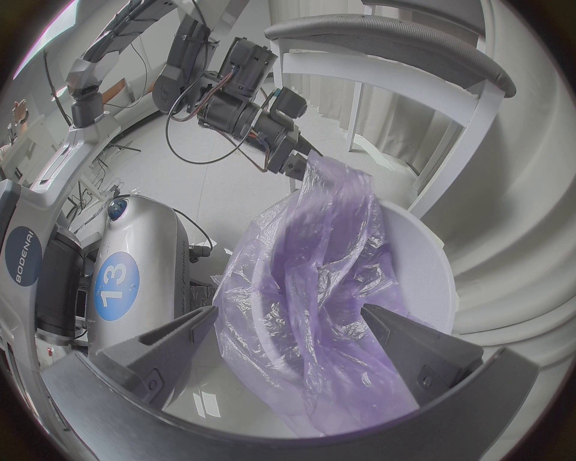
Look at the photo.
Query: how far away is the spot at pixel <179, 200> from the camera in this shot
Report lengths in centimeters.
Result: Approx. 57 cm.
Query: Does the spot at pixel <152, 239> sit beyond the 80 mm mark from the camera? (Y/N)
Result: Y.
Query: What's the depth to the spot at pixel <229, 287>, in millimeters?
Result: Approx. 143 mm.
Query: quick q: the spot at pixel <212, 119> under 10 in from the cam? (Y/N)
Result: Y.
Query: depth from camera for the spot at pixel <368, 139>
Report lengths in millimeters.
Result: Approx. 609 mm.
